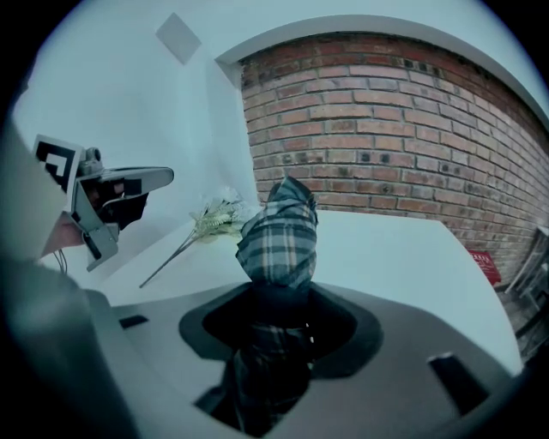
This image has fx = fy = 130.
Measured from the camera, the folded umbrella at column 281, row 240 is 9.5 cm away.
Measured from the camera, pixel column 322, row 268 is 19.6 cm away.
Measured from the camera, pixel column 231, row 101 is 45.4 cm away.
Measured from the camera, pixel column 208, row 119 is 38.9 cm away.
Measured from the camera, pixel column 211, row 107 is 38.0 cm away.
